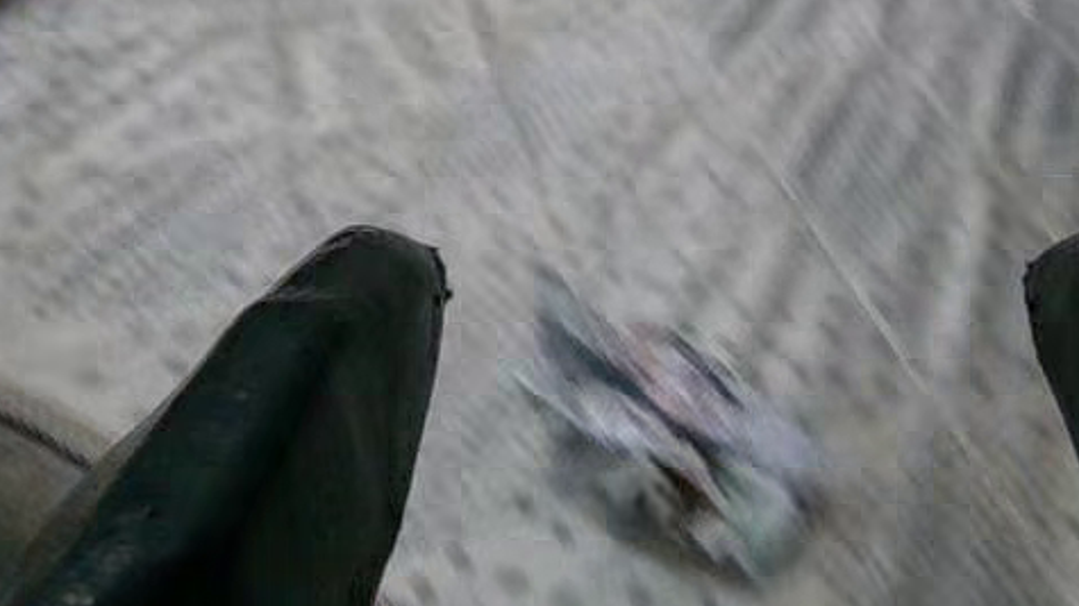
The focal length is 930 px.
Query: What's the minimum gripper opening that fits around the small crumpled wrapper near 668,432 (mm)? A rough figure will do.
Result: 62mm
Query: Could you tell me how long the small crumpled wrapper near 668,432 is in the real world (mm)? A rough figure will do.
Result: Roughly 103mm at its longest.
